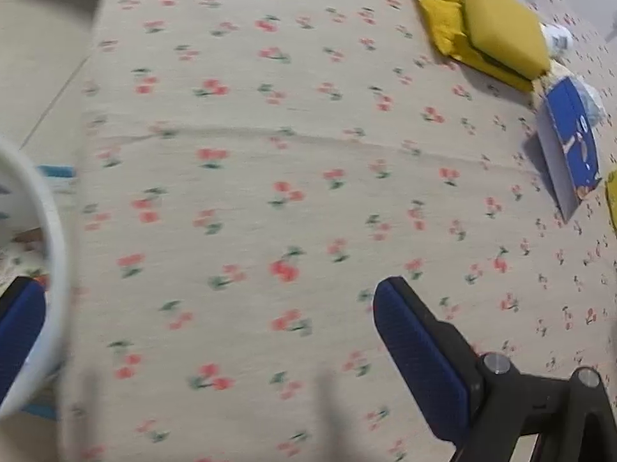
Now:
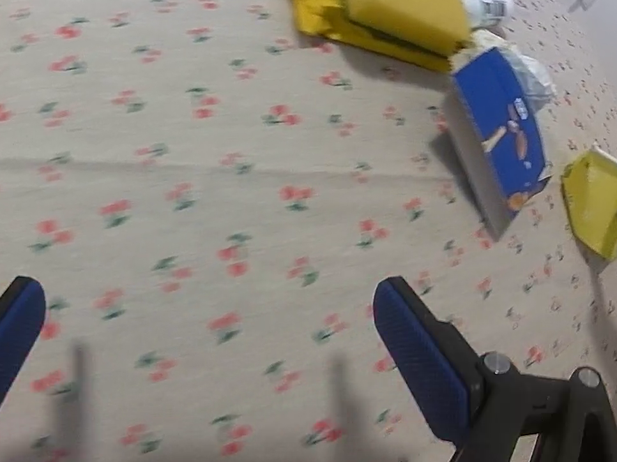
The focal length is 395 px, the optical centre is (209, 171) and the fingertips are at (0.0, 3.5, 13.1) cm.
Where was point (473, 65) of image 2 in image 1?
[555, 89]
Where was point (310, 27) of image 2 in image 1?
[444, 48]
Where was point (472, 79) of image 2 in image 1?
[555, 99]
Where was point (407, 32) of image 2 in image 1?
[510, 59]
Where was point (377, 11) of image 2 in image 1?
[495, 42]
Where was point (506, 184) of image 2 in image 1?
[575, 178]
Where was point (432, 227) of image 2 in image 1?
[527, 207]
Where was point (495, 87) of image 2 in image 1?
[568, 106]
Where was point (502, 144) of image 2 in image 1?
[573, 149]
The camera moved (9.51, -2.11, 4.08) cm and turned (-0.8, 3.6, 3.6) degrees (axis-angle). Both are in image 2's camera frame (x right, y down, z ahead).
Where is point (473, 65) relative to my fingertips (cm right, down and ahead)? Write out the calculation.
Match in image 1: (555, 89)
Lens distortion: too large to triangulate
Depth ≈ 17.9 cm
Right of the camera ≈ 14.8 cm
Down from the camera ≈ -6.0 cm
From the fingertips = (right, down, depth) - fingertips = (14.8, -6.0, 17.9) - (0.0, 3.5, 13.1) = (14.8, -9.5, 4.8) cm
Between the fingers? no
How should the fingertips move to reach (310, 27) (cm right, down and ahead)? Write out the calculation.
Match in image 1: (444, 48)
Lens distortion: too large to triangulate
Depth ≈ 21.5 cm
Right of the camera ≈ 5.9 cm
Down from the camera ≈ -8.5 cm
From the fingertips = (right, down, depth) - fingertips = (5.9, -8.5, 21.5) - (0.0, 3.5, 13.1) = (5.9, -12.0, 8.4) cm
Between the fingers? no
